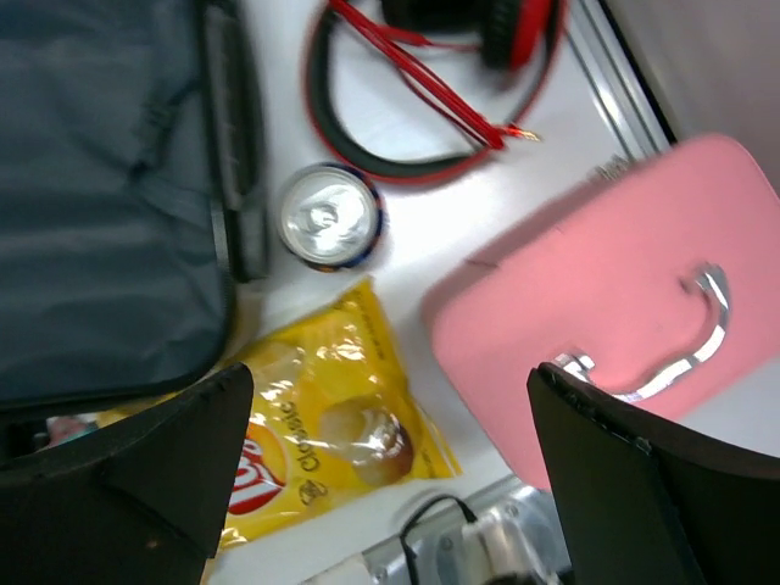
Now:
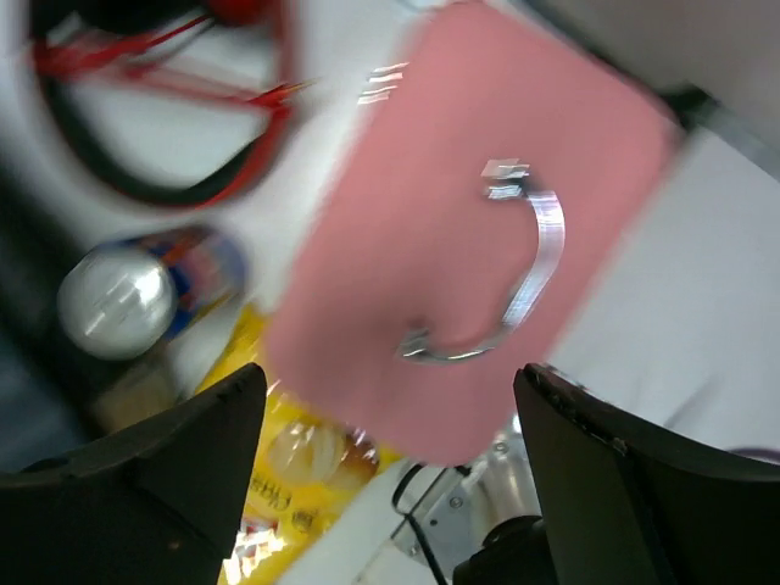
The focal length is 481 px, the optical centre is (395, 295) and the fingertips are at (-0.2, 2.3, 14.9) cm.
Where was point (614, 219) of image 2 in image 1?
[764, 346]
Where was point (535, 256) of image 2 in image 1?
[695, 348]
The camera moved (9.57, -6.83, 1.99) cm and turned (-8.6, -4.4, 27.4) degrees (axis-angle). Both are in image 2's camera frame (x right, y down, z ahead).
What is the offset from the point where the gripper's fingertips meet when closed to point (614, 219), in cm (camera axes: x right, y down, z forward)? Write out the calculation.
Same point in image 1: (764, 346)
Lens distortion: small
Without the rotation = (764, 346) rotated by (8.6, 4.4, -27.4) degrees = (798, 77)
Shift in x = 798 - 614 = 184 px
Pixels from centre = 798 - 395 = 403 px
Depth = (focal length × move right - pixels from centre × move ahead) / shift = (481 × 9.57 - 403 × 1.99) / 184 = (4603.17 - 801.97) / 184 = 3801.2 / 184 = 20.7 cm
Right of the camera = (x - centre x) × depth / focal length = (614 - 395) × 20.7 / 481 = 9.4 cm
Down from the camera = (y - centre y) × depth / focal length = (219 - 295) × 20.7 / 481 = -3.3 cm
From the fingertips = (right, down, depth) - fingertips = (9.4, -3.3, 20.7) - (-0.2, 2.3, 14.9) = (9.6, -5.6, 5.8) cm
If I closed now, would that point be between the fingertips? no
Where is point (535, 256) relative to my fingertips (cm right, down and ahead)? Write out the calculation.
Same point in image 1: (695, 348)
Lens distortion: small
Without the rotation = (695, 348) rotated by (8.6, 4.4, -27.4) degrees = (726, 116)
Shift in x = 726 - 535 = 191 px
Pixels from centre = 726 - 395 = 331 px
Depth = (focal length × move right - pixels from centre × move ahead) / shift = (481 × 9.57 - 331 × 1.99) / 191 = (4603.17 - 658.69) / 191 = 3944.48 / 191 = 20.7 cm
Right of the camera = (x - centre x) × depth / focal length = (535 - 395) × 20.7 / 481 = 6.0 cm
Down from the camera = (y - centre y) × depth / focal length = (256 - 295) × 20.7 / 481 = -1.7 cm
From the fingertips = (right, down, depth) - fingertips = (6.0, -1.7, 20.7) - (-0.2, 2.3, 14.9) = (6.2, -4.0, 5.8) cm
If I closed now, would that point be between the fingertips? no
